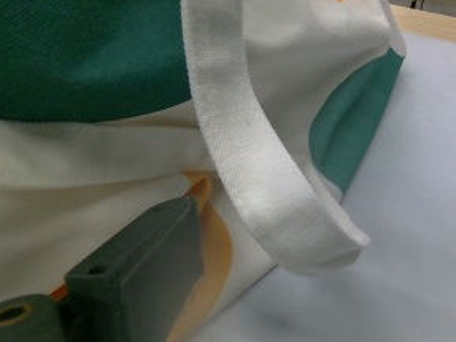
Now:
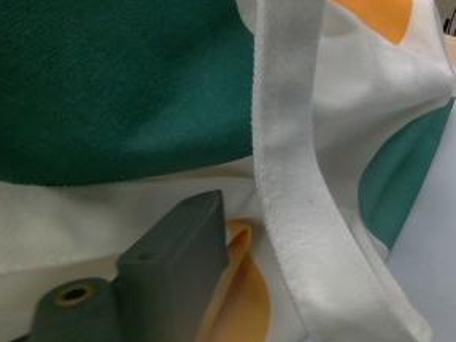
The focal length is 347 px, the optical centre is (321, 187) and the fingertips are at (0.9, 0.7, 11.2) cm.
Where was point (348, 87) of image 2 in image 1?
[282, 28]
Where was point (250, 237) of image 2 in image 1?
[210, 188]
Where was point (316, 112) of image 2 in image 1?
[252, 48]
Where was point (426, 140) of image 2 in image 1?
[373, 92]
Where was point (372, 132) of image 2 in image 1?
[318, 84]
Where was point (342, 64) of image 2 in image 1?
[274, 8]
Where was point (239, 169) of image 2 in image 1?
[188, 119]
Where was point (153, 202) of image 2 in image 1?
[108, 145]
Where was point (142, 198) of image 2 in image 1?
[96, 140]
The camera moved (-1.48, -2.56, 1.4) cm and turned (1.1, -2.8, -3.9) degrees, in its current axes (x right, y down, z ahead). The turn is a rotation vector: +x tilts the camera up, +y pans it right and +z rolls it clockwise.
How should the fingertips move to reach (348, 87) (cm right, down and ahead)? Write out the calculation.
In image 1: (282, 28)
Lens distortion: small
Without the rotation = (282, 28) rotated by (-1.1, 2.8, 3.9) degrees = (310, 35)
Disparity in y = 35 − 87 = -52 px
Pixels from centre = 35 − 187 = -152 px
Depth = (focal length × move down − pixels from centre × move ahead) ÷ disparity = (347 × (-2.56) − (-152) × 1.4) ÷ (-52) = (-888.32 − (-212.8)) ÷ (-52) = -675.52 ÷ (-52) = 13.0 cm
Right of the camera = (x − centre x) × depth ÷ focal length = (348 − 321) × 13.0 ÷ 347 = 1.0 cm
Down from the camera = (y − centre y) × depth ÷ focal length = (87 − 187) × 13.0 ÷ 347 = -3.7 cm
Offset = (right, down, depth) − fingertips = (1.0, -3.7, 13.0) − (0.9, 0.7, 11.2) = (0.1, -4.4, 1.8) cm
If I closed now, would that point be between the fingertips? no
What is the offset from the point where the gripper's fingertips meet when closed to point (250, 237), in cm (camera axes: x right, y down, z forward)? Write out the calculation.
In image 1: (210, 188)
Lens distortion: small
Without the rotation = (210, 188) rotated by (-1.1, 2.8, 3.9) degrees = (228, 188)
Disparity in y = 188 − 237 = -49 px
Pixels from centre = 188 − 187 = 1 px
Depth = (focal length × move down − pixels from centre × move ahead) ÷ disparity = (347 × (-2.56) − 1 × 1.4) ÷ (-49) = (-888.32 − 1.4) ÷ (-49) = -889.72 ÷ (-49) = 18.2 cm
Right of the camera = (x − centre x) × depth ÷ focal length = (250 − 321) × 18.2 ÷ 347 = -3.7 cm
Down from the camera = (y − centre y) × depth ÷ focal length = (237 − 187) × 18.2 ÷ 347 = 2.6 cm
Offset = (right, down, depth) − fingertips = (-3.7, 2.6, 18.2) − (0.9, 0.7, 11.2) = (-4.6, 1.9, 7.0) cm
If I closed now, would that point be between the fingertips? no
